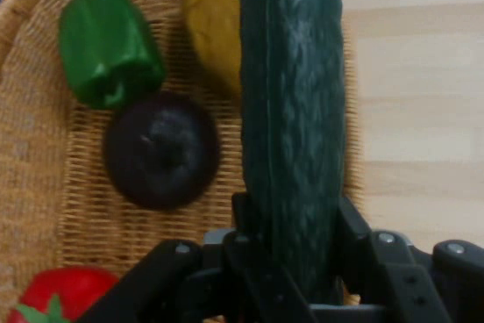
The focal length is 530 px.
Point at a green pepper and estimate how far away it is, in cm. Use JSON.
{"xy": [109, 50], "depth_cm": 36.4}
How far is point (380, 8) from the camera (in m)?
0.41
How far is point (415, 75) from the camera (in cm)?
38.8
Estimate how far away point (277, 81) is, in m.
0.15
